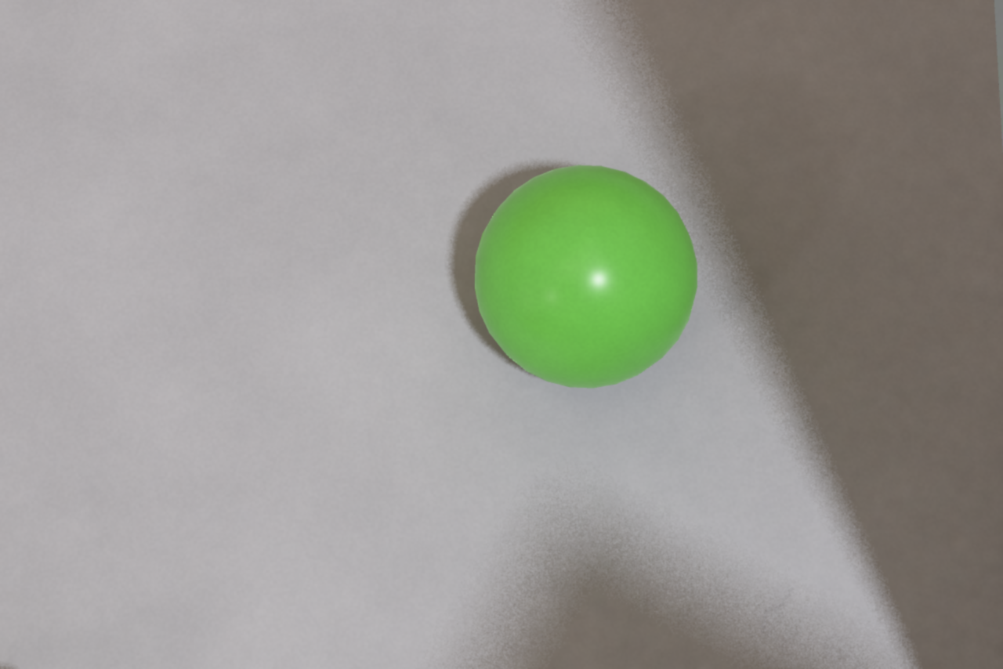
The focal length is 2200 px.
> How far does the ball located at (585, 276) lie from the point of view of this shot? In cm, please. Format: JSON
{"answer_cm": 37}
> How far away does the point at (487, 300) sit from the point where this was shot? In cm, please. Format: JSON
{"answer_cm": 39}
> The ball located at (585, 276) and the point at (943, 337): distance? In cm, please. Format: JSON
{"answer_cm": 8}
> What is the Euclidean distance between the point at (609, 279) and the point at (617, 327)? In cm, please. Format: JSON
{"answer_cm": 1}
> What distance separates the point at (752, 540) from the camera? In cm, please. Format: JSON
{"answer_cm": 40}
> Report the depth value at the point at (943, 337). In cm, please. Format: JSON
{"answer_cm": 41}
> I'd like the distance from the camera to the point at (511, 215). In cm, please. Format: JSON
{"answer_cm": 38}
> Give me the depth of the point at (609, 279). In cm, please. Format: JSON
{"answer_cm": 37}
